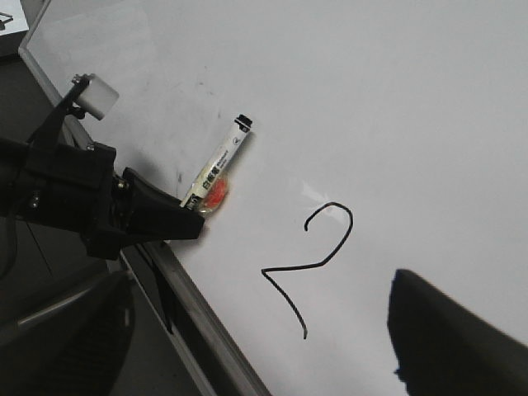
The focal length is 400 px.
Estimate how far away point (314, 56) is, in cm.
33.7
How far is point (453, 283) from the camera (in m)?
0.238
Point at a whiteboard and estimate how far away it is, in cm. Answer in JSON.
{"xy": [385, 106], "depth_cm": 28.9}
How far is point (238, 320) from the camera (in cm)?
32.1
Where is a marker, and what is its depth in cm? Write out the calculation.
Pixel: (226, 150)
Endpoints: (187, 208), (247, 118)
Span in the image = √((247 − 187)² + (208 − 118)²) = 108 px
Physical span ≈ 9.4 cm
Depth = focal length × physical span / span in the image = 400 × 9.4 / 108 = 34.8 cm
